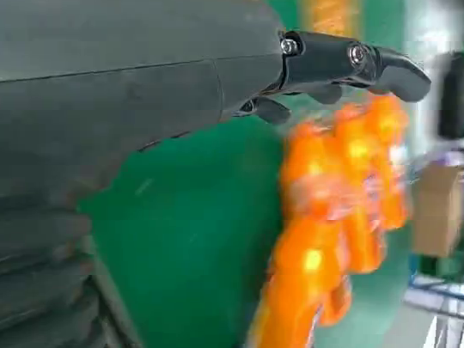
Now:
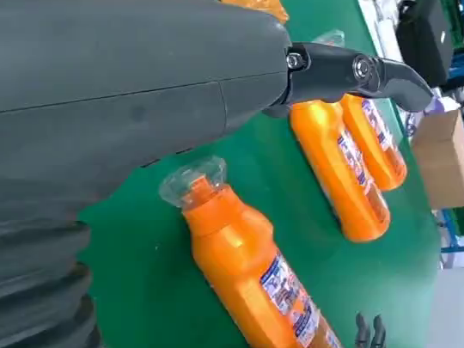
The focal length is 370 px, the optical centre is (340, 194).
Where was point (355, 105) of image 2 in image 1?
[385, 147]
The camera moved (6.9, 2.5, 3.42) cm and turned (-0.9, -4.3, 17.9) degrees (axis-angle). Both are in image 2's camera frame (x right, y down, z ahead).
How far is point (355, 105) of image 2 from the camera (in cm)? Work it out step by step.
In image 1: (385, 147)
Lens distortion: small
With the camera's turn undone = (385, 147) rotated by (0.9, 4.3, -17.9) degrees = (395, 125)
Shift in x = 395 - 355 = 40 px
Pixels from centre = 395 - 340 = 55 px
Depth = (focal length · move right - pixels from centre · move ahead) / shift = (370 · 6.9 - 55 · 3.42) / 40 = (2553 - 188.1) / 40 = 2364.9 / 40 = 59.1 cm
